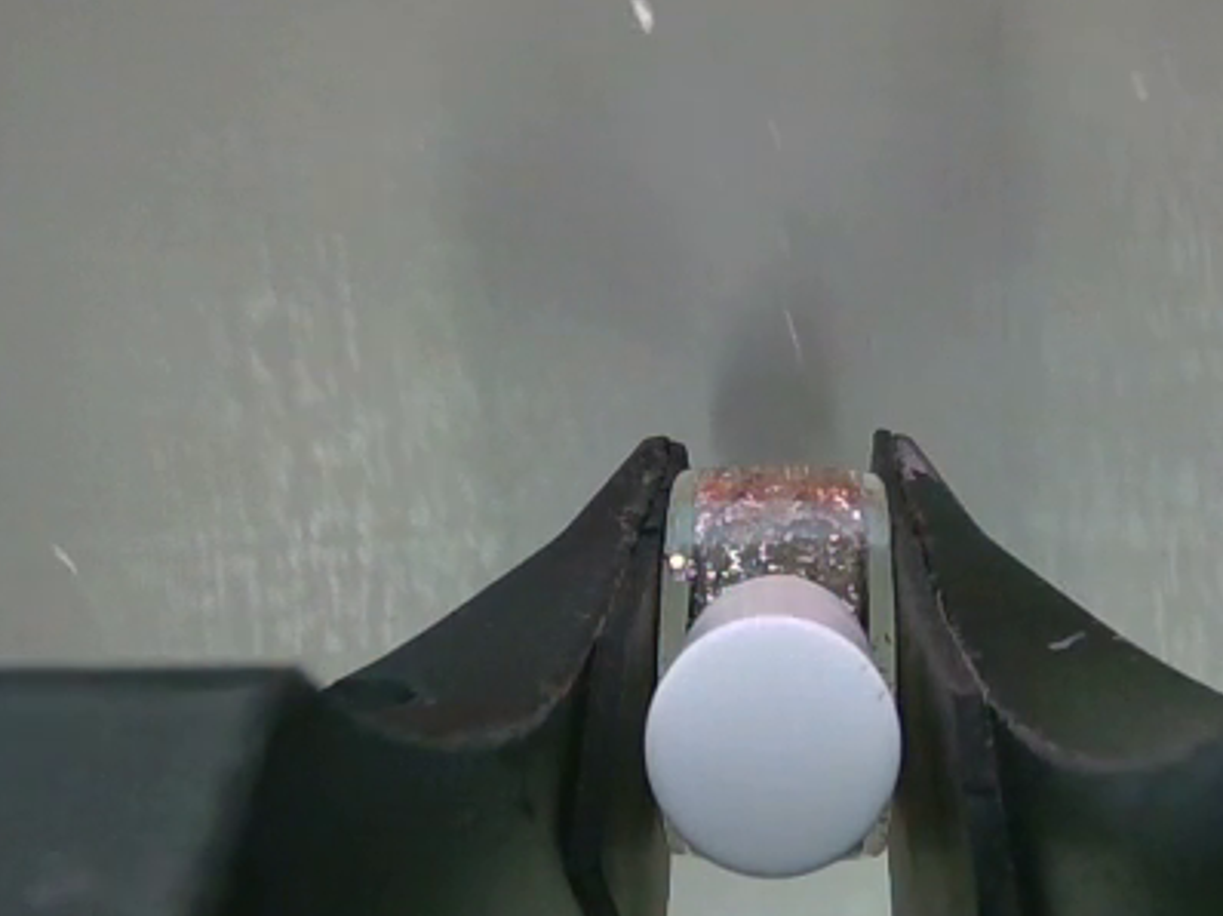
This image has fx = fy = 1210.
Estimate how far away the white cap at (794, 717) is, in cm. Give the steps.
Actual size ≈ 1.7 cm
Edges: (653, 785), (881, 677)
Apparent size = √((881 - 653)² + (785 - 677)²) = 252 px
Depth = focal length · actual size / apparent size = 1210 · 1.7 / 252 = 8.2 cm
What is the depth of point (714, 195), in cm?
16.2
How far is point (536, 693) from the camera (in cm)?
7.6
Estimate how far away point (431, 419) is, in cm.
16.6
